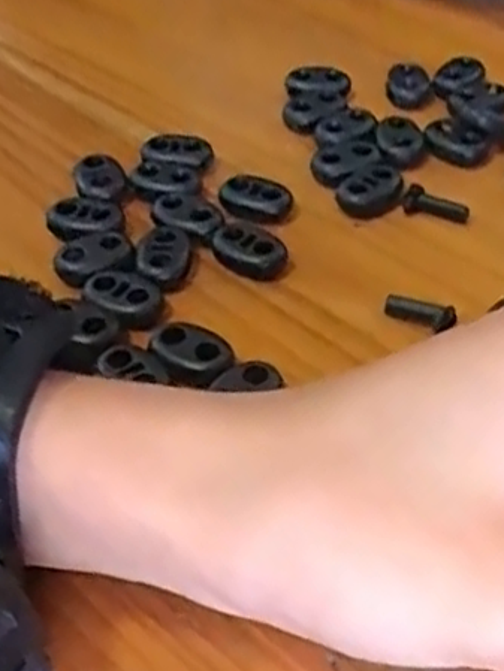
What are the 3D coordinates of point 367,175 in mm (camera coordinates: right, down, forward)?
(35, -48, 278)

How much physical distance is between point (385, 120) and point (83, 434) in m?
0.18

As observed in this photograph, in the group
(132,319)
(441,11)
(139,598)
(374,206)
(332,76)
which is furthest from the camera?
(441,11)

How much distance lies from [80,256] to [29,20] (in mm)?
166

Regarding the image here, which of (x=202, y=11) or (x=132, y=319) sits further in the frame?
(x=202, y=11)

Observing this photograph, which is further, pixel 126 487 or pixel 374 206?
pixel 374 206

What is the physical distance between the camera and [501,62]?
1.095 ft

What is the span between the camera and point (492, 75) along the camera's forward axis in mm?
323

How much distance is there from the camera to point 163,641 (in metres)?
0.18

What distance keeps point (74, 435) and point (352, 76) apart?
0.687 feet

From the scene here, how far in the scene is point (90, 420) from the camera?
6.16 inches

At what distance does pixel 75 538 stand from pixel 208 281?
0.359 ft

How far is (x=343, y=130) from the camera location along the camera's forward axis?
296mm

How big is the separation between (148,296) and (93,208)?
0.04 metres

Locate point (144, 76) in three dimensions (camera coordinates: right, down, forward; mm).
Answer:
(-44, -105, 386)

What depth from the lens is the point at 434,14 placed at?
0.37m

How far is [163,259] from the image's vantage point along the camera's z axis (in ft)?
0.84

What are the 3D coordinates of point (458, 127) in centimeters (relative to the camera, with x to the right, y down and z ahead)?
(6.5, -6.6, 29.3)

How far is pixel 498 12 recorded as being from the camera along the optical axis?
0.37m

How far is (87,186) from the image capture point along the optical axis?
0.907ft

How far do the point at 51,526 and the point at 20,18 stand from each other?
0.919 ft

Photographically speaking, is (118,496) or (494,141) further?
(494,141)

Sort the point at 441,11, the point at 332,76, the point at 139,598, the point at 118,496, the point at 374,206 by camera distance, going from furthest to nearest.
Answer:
1. the point at 441,11
2. the point at 332,76
3. the point at 374,206
4. the point at 139,598
5. the point at 118,496
